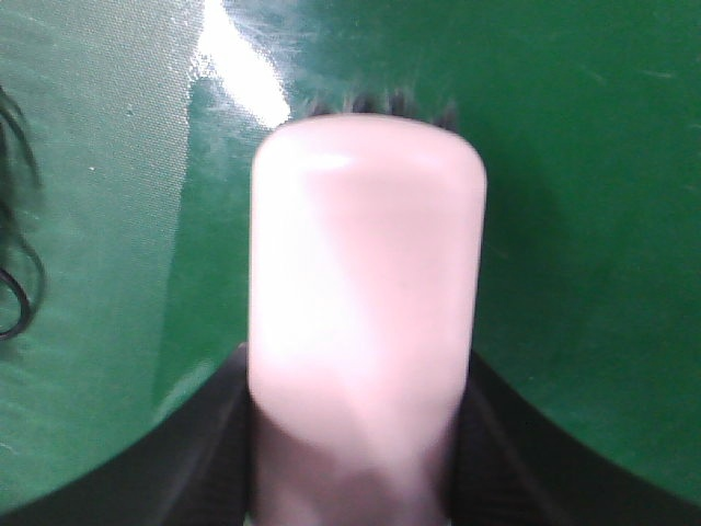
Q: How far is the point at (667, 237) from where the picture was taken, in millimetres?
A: 211 mm
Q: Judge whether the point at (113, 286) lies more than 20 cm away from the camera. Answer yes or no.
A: yes
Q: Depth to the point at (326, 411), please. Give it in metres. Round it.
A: 0.09 m
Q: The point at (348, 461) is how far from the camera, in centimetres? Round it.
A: 10 cm
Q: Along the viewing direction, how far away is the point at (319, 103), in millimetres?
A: 211 mm
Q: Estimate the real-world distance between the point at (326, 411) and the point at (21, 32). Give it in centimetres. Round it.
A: 21 cm
